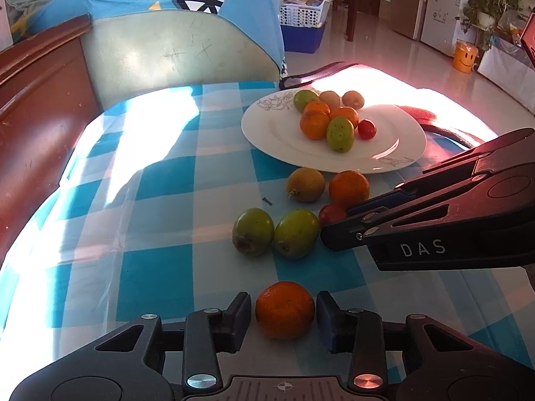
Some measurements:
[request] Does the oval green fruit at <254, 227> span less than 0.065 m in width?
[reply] Yes.
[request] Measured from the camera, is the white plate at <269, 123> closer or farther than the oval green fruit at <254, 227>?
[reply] farther
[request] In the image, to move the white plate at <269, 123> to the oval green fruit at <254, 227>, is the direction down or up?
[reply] down
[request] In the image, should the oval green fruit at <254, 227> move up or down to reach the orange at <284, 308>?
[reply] down
